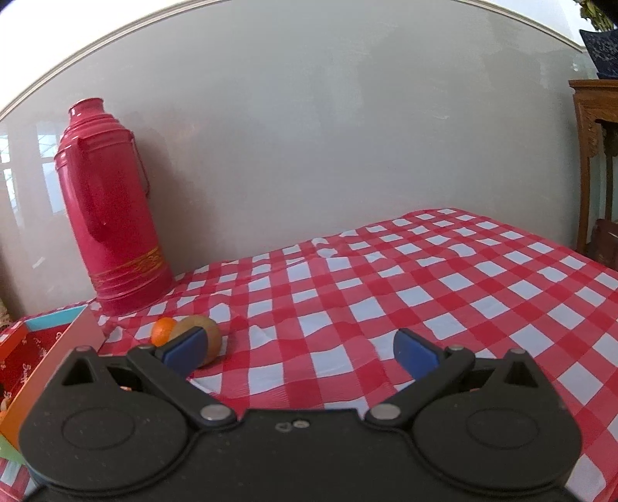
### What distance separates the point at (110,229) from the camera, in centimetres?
34.9 centimetres

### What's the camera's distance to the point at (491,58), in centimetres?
45.4 centimetres

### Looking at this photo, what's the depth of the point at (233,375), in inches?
9.1 inches

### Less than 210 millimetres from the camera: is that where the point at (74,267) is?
no

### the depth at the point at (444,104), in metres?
0.489 metres

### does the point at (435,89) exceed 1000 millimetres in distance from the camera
no

